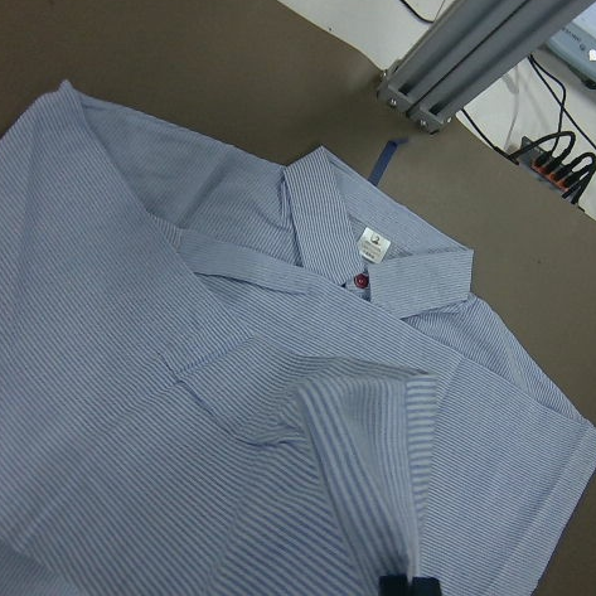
between the striped cloth at [143, 256] and the collar at [425, 280] which is further from camera
Tell me briefly. the collar
What length does the collar at [425, 280] have? Tell me briefly. 17.2 cm end to end.
